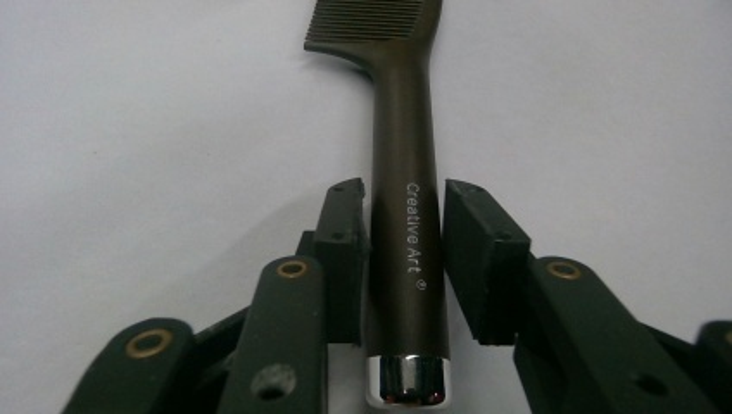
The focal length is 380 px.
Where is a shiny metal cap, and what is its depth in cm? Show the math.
Location: (408, 378)
Opposite edges: (368, 382), (449, 382)
Apparent size = 449 - 368 = 81 px
Actual size ~ 1.6 cm
Depth = focal length * actual size / apparent size = 380 * 1.6 / 81 = 7.5 cm
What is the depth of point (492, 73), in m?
0.152
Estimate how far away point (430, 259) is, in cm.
8.5
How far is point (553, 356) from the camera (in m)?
0.062
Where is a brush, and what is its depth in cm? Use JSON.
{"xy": [375, 31], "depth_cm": 13.2}
